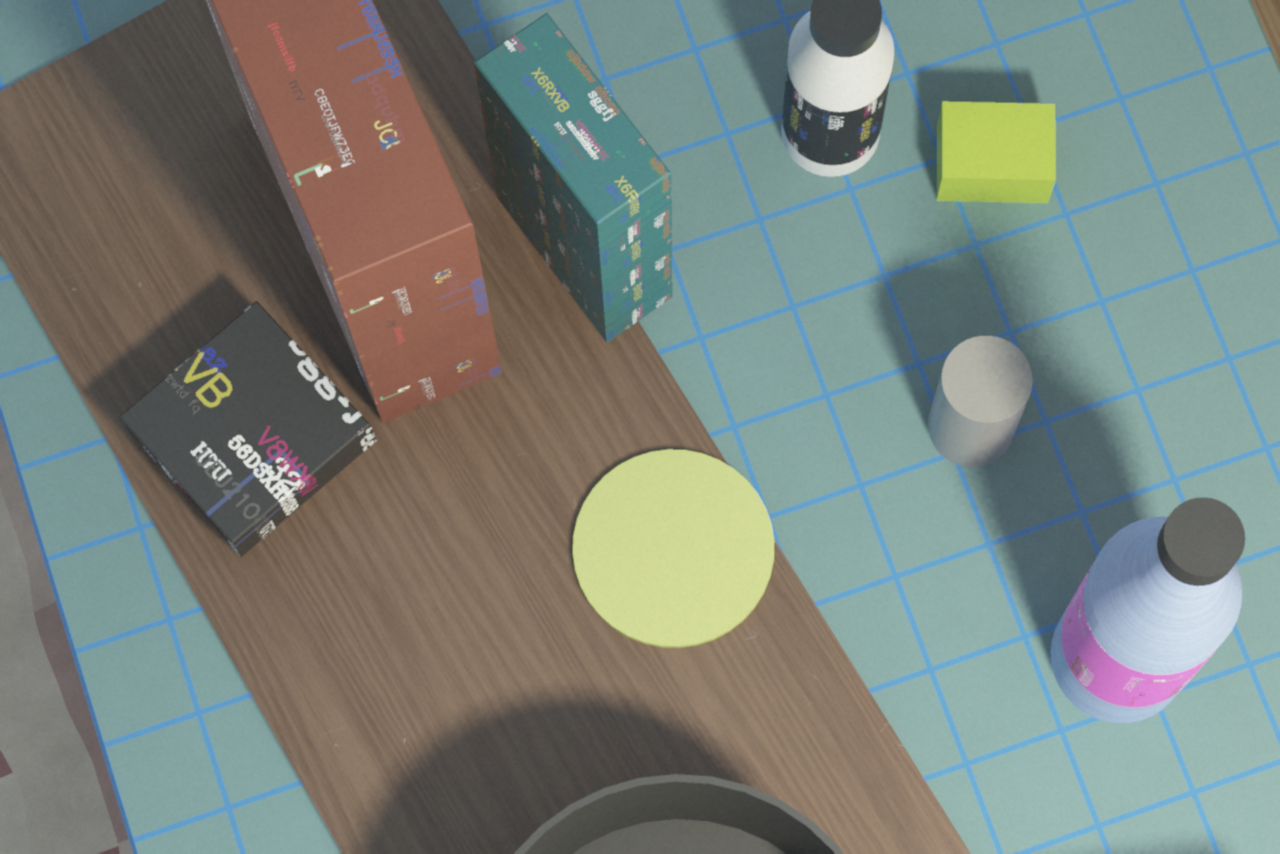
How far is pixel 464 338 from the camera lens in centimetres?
133.4

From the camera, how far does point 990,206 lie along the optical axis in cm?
142.5

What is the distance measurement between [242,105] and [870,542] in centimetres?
35.4

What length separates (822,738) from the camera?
53.54 inches

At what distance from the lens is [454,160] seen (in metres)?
1.432

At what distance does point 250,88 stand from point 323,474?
220mm

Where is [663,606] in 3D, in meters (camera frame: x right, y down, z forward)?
(0.010, 0.079, 1.372)

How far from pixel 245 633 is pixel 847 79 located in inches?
14.11

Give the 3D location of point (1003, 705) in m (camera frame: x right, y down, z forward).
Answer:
(0.159, 0.122, 1.365)

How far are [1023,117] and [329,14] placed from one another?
344mm

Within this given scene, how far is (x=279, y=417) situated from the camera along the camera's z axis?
137.0 centimetres

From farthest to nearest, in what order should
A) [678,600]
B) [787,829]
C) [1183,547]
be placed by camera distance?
[678,600]
[787,829]
[1183,547]

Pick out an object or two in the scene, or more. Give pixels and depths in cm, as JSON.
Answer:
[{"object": "block", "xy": [996, 152], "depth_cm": 139.9}]

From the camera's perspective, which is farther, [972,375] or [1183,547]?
[972,375]

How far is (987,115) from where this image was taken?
1404 mm

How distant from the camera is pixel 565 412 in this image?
1.400m

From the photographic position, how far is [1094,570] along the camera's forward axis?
1.238 m
